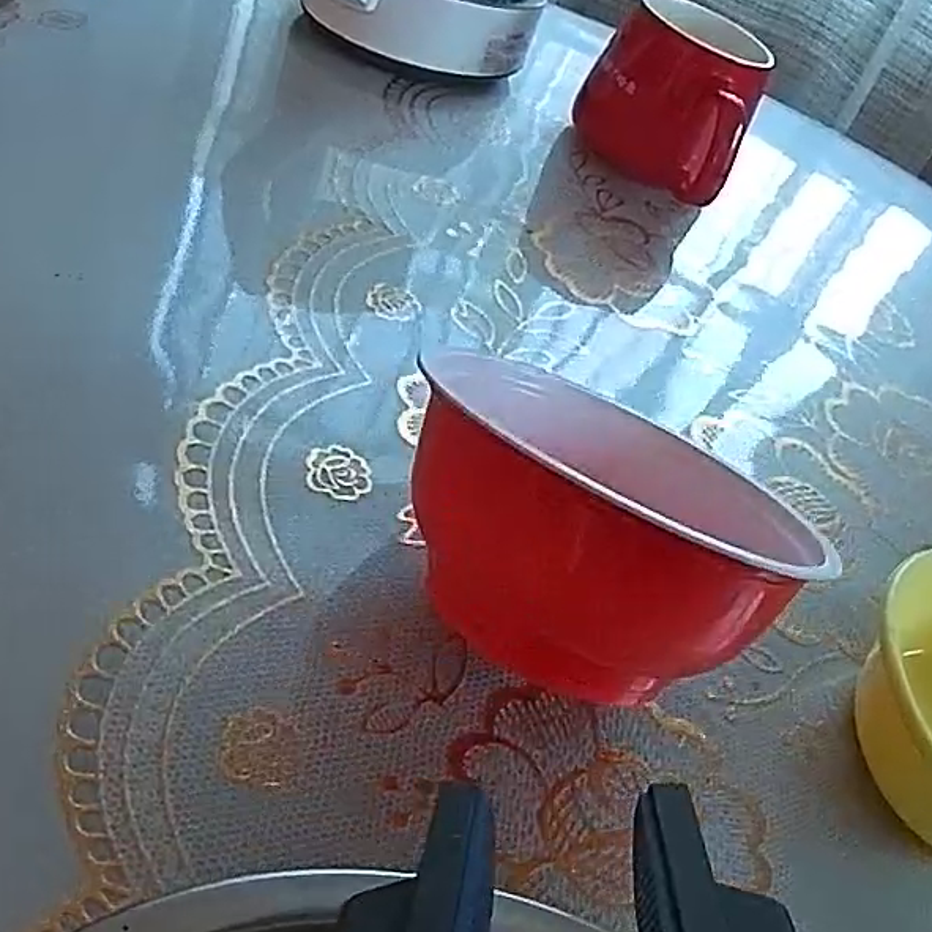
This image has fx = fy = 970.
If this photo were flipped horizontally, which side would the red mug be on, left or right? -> left
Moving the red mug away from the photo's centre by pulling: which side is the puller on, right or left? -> right
